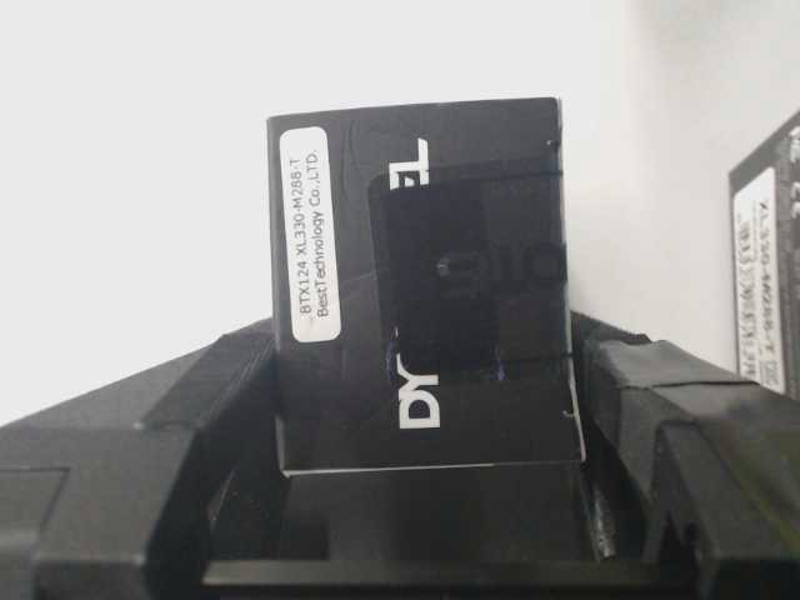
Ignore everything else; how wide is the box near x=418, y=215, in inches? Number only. 1.7
